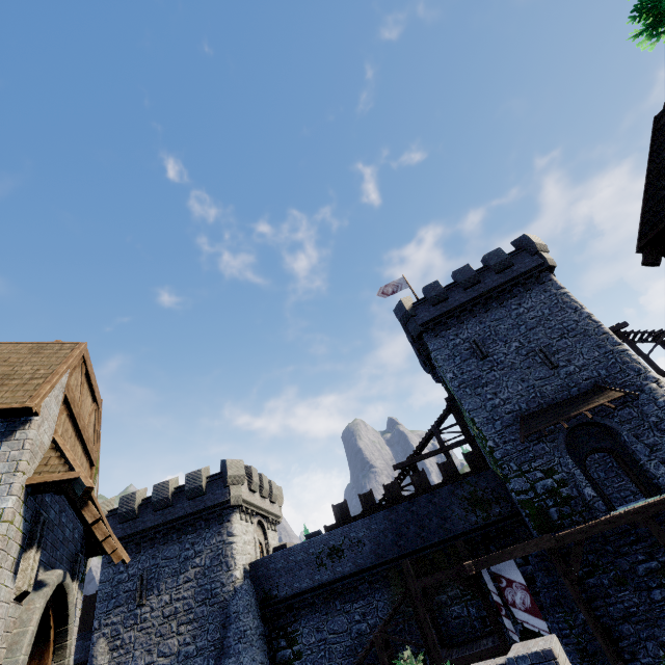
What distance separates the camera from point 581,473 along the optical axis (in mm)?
17391

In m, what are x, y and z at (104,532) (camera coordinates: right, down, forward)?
(-4.93, 4.32, 7.18)

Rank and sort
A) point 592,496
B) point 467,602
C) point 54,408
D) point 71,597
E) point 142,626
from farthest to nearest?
point 142,626, point 467,602, point 592,496, point 71,597, point 54,408

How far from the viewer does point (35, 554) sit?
5906mm

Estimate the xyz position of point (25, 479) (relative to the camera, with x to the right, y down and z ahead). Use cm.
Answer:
(-514, 246, 556)

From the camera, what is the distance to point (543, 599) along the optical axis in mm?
15469

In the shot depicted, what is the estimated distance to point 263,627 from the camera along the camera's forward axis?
68.0 ft

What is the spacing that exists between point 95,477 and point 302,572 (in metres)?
16.7

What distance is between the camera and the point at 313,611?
20594mm

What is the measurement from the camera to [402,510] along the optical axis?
21516mm

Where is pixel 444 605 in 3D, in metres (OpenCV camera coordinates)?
(6.33, 15.44, 18.83)

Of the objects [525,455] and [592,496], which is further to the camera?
[525,455]

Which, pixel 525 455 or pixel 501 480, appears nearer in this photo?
pixel 525 455

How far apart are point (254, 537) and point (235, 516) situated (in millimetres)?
3245

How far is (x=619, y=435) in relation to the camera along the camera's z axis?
17.8m

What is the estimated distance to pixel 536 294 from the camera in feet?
75.8

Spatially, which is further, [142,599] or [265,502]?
[265,502]

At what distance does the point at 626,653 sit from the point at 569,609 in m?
2.00

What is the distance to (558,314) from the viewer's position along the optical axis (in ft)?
71.8

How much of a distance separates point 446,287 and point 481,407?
9641mm

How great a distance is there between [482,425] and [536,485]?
4019 mm

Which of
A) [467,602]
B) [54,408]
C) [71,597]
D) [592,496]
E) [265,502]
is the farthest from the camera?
[265,502]

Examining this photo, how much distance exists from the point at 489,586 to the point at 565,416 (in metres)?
9.68
